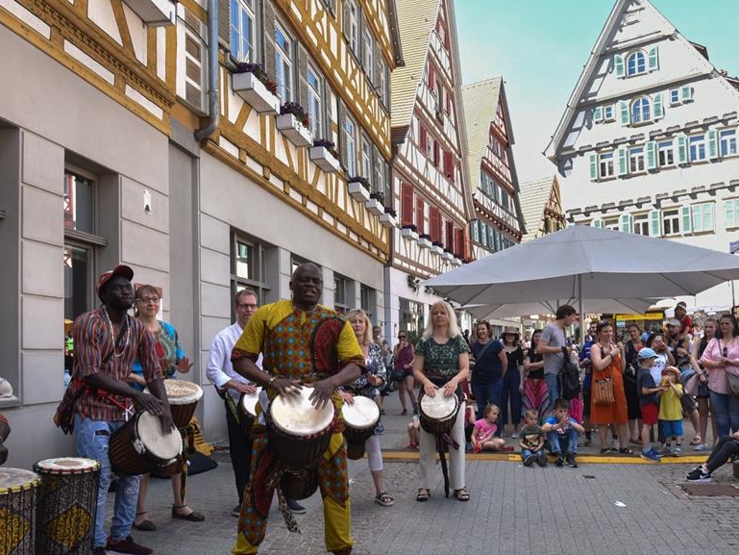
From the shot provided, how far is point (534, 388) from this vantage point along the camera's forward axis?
32.0 ft

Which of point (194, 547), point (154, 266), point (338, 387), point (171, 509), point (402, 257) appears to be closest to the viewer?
point (338, 387)

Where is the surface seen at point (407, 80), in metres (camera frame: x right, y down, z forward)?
(1.34, -6.52, 23.87)

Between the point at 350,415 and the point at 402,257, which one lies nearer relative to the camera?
the point at 350,415

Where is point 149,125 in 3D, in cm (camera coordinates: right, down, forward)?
(-244, -169, 831)

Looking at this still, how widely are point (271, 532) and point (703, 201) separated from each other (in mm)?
34936

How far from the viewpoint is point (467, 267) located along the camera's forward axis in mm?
9138

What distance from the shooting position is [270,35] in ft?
39.3

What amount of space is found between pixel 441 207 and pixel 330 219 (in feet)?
40.8

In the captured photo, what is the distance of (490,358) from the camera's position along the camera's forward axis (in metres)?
8.84

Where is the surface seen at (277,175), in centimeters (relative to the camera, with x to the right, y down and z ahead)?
(-150, -168, 1206)

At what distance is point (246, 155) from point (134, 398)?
23.8 feet

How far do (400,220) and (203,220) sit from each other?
12.7 meters

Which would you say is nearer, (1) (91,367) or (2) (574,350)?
(1) (91,367)

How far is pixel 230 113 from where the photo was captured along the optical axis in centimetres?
1034

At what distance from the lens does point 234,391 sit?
564 centimetres

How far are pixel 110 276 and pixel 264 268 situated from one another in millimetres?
7654

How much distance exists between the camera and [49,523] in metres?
3.32

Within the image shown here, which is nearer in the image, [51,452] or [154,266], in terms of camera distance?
[51,452]

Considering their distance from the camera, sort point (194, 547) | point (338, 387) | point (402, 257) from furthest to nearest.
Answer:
point (402, 257) → point (194, 547) → point (338, 387)

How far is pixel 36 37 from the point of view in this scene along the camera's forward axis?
21.0 feet

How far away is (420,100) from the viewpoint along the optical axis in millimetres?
24041

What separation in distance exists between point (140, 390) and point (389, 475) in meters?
3.64
